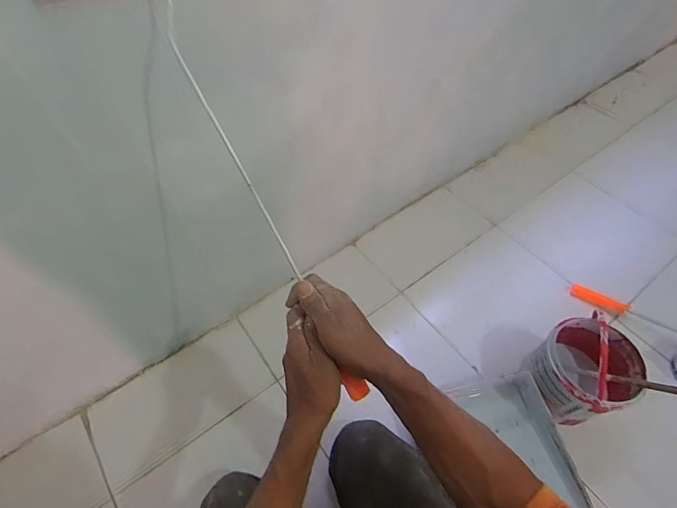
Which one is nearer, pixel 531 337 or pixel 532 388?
pixel 532 388

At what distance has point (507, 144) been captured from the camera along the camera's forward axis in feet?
4.660

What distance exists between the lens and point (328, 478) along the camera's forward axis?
2.558ft

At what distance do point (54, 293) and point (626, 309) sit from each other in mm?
1318

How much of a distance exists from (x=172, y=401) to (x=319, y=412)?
0.637 meters

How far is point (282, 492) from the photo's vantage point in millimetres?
401

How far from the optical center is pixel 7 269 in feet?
2.177

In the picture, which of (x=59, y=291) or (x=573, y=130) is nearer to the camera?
(x=59, y=291)

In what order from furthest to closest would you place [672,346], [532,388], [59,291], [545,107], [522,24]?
[545,107] → [522,24] → [672,346] → [532,388] → [59,291]

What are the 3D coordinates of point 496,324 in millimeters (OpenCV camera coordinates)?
(420, 188, 1029)

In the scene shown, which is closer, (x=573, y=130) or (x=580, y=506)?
(x=580, y=506)

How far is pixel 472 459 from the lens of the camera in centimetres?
41.0

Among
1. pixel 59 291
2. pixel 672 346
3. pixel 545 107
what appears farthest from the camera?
pixel 545 107

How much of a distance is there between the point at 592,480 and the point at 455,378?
14.64 inches

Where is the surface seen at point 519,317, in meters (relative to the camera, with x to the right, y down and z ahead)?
(0.478, 0.168, 1.026)

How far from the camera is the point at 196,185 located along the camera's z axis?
30.45 inches

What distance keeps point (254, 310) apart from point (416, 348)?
43.1 cm

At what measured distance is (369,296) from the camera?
41.23 inches

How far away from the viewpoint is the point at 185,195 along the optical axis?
73.4 centimetres

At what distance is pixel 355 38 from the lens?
724 mm

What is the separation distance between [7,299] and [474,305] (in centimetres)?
103.6

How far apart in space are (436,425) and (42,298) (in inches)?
29.21

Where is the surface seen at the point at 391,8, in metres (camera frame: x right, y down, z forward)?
(0.100, -0.465, 0.735)
